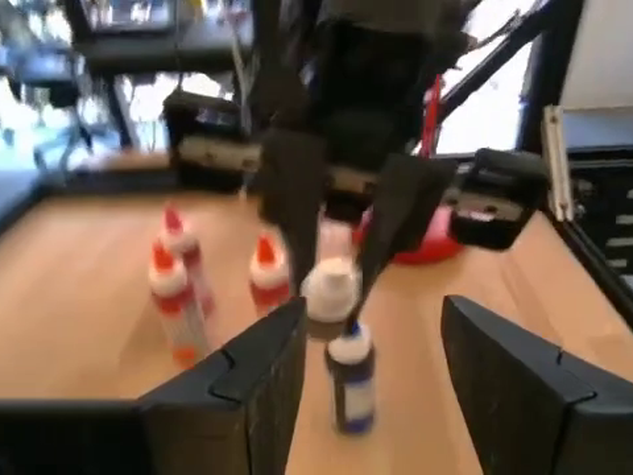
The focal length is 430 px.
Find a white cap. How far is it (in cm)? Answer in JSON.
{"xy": [332, 281], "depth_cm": 13.2}
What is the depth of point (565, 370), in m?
0.067
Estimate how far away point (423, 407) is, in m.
0.335
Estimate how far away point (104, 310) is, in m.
0.444
